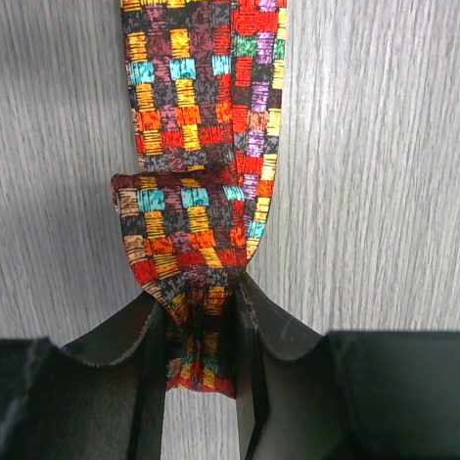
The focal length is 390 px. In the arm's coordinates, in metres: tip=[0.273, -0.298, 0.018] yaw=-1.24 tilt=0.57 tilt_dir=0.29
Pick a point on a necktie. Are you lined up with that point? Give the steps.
Necktie: pixel (205, 49)
Spot straight below the gripper: (204, 274)
Offset right in the picture ~ 0.001 m
Offset up in the picture ~ 0.079 m
Picture right, in the arm's axes = (cos(yaw), sin(yaw)) = (cos(-1.24), sin(-1.24)) = (0.325, -0.946)
Picture up, in the arm's axes = (-sin(yaw), cos(yaw)) = (0.946, 0.325)
Move = offset right * picture right + offset up * picture up = 0.001 * (0.325, -0.946) + 0.079 * (0.946, 0.325) = (0.075, 0.025) m
Goal = tip + move = (0.273, -0.298) + (0.075, 0.025) = (0.348, -0.273) m
Distance to move = sqrt(0.075**2 + 0.025**2) = 0.079 m
Lined up (within 0.02 m)? 0.079 >= 0.02, so no
